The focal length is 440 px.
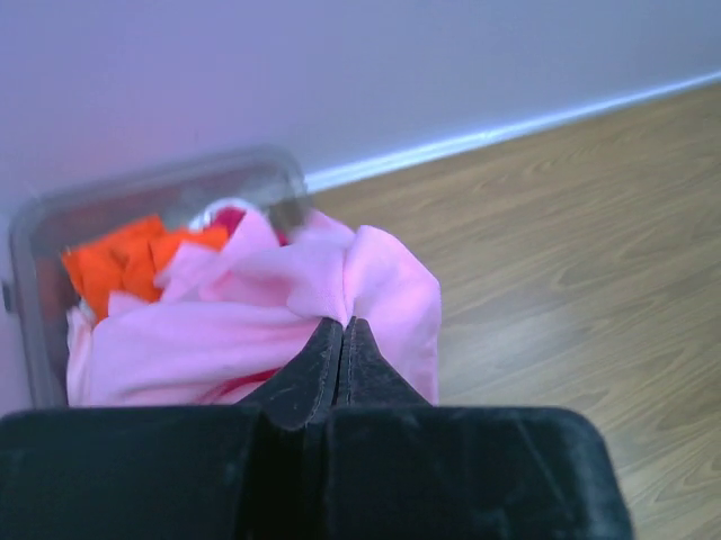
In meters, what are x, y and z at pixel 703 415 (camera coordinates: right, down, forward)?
(0.441, 0.181, 0.566)

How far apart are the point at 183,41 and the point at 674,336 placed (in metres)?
0.687

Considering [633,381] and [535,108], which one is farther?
[535,108]

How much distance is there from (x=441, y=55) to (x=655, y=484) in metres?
0.568

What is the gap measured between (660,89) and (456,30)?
1.723 ft

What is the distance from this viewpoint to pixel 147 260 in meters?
0.507

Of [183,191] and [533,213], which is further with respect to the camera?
[533,213]

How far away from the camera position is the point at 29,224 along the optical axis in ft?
1.511

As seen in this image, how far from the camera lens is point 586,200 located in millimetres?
668

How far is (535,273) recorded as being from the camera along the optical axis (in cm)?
61.1

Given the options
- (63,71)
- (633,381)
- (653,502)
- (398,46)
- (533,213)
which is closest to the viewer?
(63,71)

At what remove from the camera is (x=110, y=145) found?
437 millimetres

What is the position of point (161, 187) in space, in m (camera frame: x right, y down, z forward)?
(-0.233, -0.103, 0.506)

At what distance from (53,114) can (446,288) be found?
1.509 feet

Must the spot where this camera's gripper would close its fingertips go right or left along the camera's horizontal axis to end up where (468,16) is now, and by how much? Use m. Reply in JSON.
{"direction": "right", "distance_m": 0.114}

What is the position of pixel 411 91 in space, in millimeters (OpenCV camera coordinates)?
(58, -224, 532)

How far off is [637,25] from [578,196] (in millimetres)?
232

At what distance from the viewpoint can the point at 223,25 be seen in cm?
36.3

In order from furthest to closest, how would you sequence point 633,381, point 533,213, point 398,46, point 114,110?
point 533,213, point 633,381, point 398,46, point 114,110

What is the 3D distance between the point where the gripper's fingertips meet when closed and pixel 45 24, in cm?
33.8

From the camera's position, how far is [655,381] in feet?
1.886

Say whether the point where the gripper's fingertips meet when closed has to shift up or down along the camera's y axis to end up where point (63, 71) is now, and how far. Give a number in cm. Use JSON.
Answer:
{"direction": "up", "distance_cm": 18.0}

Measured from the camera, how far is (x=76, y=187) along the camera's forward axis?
47.2cm

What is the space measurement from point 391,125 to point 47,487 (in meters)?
0.593

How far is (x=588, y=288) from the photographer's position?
0.613 m

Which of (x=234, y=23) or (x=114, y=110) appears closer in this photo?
(x=234, y=23)

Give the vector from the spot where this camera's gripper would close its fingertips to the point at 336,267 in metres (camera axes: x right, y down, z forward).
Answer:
(-0.004, -0.020, 0.011)
